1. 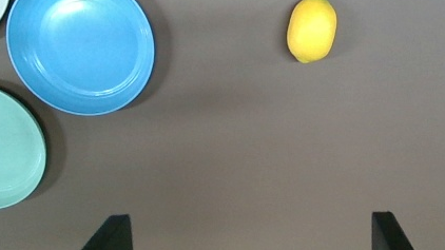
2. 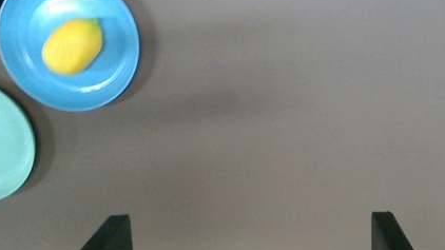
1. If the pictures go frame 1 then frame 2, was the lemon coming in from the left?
no
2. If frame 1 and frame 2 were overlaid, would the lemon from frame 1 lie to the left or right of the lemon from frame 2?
right
